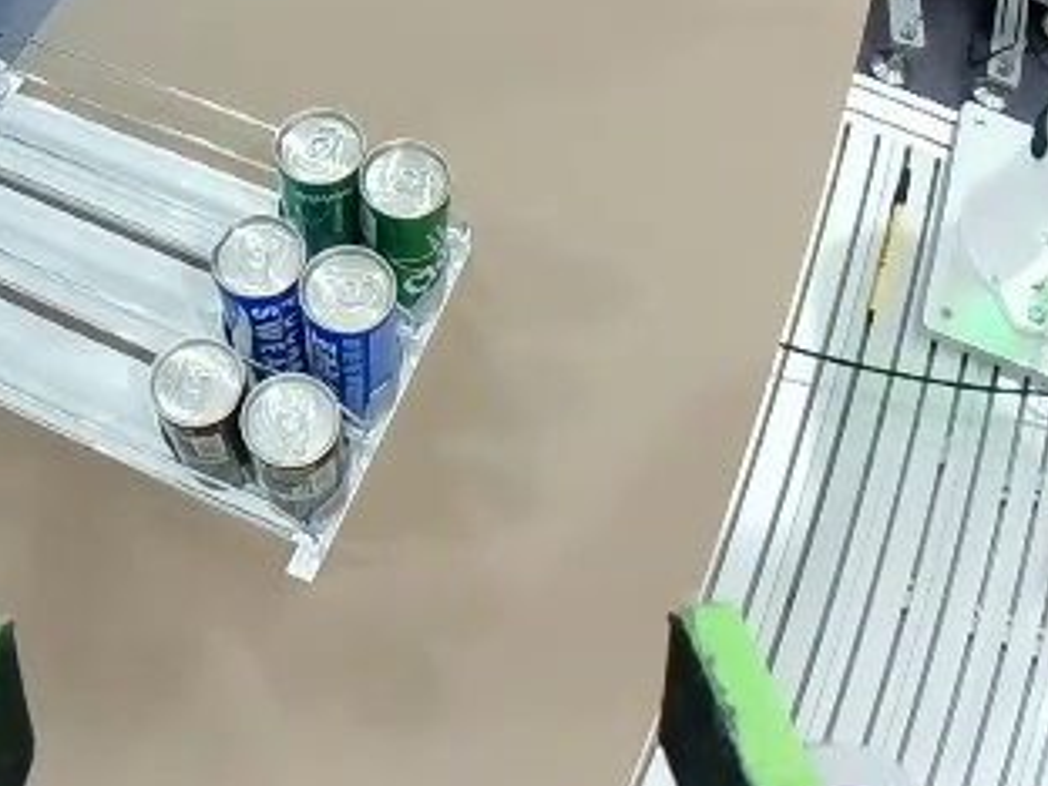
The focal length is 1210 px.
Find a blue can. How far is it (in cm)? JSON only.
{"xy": [354, 324], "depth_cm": 62.5}
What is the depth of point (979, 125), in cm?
100.3
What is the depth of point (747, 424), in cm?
74.2
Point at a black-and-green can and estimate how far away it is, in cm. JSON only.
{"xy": [404, 183], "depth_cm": 66.6}
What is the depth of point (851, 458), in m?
0.867
